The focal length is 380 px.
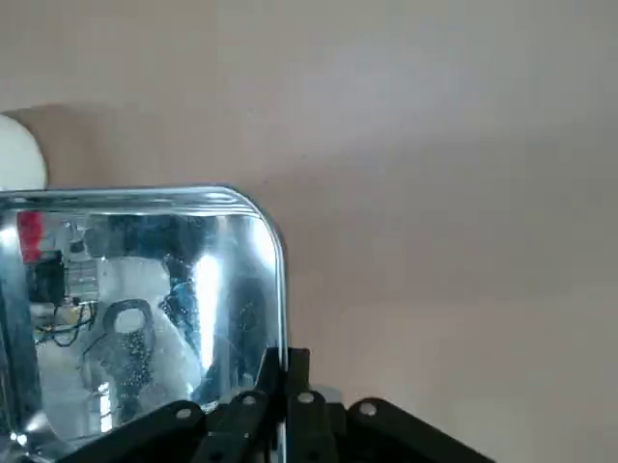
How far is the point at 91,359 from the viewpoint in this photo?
0.21m

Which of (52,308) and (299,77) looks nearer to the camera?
(52,308)

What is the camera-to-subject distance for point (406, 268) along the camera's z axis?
55.2 cm

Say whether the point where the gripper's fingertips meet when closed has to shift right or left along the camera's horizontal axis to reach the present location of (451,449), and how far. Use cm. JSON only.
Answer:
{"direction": "right", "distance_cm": 4.1}

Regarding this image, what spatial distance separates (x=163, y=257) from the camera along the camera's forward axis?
199 mm

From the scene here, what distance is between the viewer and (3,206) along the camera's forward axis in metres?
0.21

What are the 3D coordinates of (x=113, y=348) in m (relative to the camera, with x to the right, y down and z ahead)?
(-0.112, 0.066, 0.211)

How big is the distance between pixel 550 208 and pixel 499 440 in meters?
0.40

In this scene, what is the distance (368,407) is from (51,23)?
600 millimetres

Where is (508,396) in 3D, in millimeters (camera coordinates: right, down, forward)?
(325, 269, 607)

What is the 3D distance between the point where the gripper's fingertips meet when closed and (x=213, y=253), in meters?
0.07

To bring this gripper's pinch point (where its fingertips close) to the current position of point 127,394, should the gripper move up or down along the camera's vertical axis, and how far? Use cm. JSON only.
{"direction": "down", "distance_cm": 3.8}

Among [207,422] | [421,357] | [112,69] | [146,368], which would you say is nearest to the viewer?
[207,422]

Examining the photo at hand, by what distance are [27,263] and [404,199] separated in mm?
435

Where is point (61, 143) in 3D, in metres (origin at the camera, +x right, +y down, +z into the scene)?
(-0.344, -0.125, 0.513)

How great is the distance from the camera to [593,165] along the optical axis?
0.51m

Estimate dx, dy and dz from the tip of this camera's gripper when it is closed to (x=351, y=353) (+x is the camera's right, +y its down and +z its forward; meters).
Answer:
(0.073, 0.135, 0.433)

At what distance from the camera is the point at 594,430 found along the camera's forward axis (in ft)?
2.04

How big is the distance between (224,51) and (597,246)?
0.59 meters

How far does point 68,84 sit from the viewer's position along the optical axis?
49.4cm

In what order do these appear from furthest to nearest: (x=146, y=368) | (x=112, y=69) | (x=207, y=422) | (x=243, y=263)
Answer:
1. (x=112, y=69)
2. (x=146, y=368)
3. (x=243, y=263)
4. (x=207, y=422)

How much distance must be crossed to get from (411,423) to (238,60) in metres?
0.49

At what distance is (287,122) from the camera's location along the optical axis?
19.82 inches

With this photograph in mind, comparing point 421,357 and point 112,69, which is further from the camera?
point 421,357

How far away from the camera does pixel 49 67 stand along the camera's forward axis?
48.9 centimetres

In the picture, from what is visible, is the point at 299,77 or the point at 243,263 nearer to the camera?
the point at 243,263

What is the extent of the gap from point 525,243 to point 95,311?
0.55m
